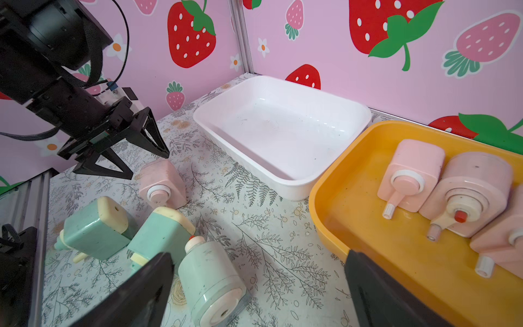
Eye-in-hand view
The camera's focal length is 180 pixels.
If this image were displayed mirrored, would the pink sharpener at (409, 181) show up on the left or right half?
A. left
B. right
A
Which gripper side, right or left, should face the pink sharpener for a sideways push, as the camera sees it?
A. right
B. left
A
